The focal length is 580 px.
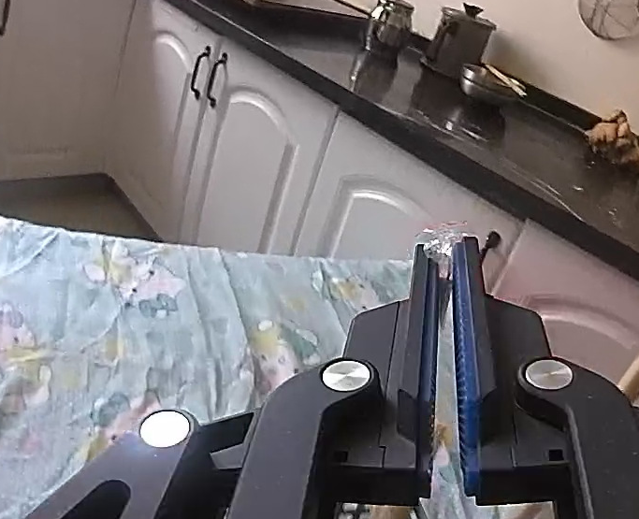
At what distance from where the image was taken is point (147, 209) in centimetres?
157.8

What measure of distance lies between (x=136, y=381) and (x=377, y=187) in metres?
0.573

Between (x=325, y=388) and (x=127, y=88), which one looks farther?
(x=127, y=88)

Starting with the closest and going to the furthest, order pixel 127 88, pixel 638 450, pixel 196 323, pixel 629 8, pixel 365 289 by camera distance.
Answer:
pixel 638 450 < pixel 196 323 < pixel 365 289 < pixel 629 8 < pixel 127 88

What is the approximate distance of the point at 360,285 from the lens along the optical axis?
759 millimetres

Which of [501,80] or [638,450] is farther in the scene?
[501,80]

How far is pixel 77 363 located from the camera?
1.675 feet

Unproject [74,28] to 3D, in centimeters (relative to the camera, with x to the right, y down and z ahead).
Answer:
(-68.0, -56.4, 135.6)

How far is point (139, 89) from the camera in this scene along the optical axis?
4.836ft

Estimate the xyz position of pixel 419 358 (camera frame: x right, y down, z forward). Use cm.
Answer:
(1.6, 1.6, 9.2)

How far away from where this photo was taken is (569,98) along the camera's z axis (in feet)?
3.963

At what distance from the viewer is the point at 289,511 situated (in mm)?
63

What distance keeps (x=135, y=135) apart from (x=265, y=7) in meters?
0.568

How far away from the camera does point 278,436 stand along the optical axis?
0.244ft

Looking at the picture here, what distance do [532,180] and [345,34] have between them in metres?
0.737

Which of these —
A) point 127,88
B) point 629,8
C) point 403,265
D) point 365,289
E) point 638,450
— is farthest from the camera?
point 127,88

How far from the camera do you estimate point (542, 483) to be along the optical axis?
0.071m

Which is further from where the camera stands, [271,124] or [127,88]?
[127,88]

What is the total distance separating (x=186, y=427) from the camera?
0.077 metres

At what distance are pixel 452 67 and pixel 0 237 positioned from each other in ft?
3.350

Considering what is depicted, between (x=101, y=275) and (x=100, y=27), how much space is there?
3.485ft

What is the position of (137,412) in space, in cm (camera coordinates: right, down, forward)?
(-16.5, 14.2, 49.0)

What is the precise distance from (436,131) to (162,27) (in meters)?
0.857
